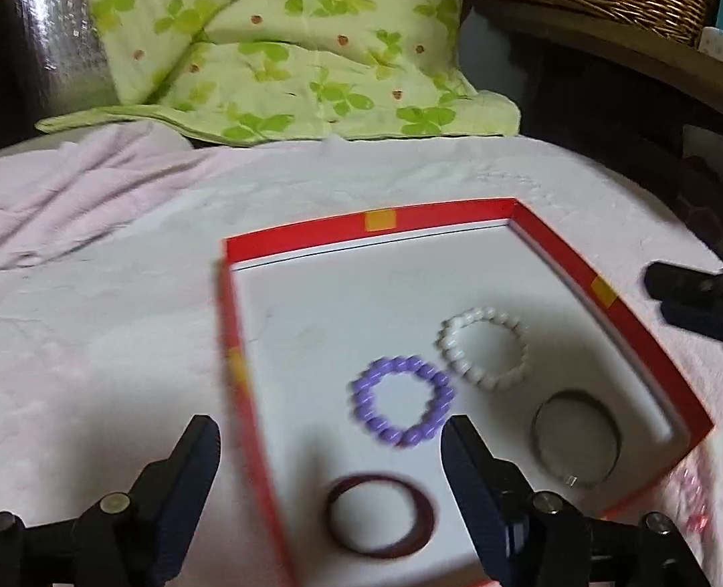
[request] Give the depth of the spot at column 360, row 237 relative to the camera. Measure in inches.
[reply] 13.1
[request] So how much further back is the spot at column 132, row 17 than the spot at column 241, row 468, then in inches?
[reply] 14.1
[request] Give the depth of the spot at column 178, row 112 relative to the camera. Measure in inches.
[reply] 21.5
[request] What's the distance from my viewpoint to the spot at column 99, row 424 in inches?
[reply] 8.0
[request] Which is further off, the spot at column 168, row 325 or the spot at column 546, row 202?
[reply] spot at column 546, row 202
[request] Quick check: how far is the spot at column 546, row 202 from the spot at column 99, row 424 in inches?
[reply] 19.1
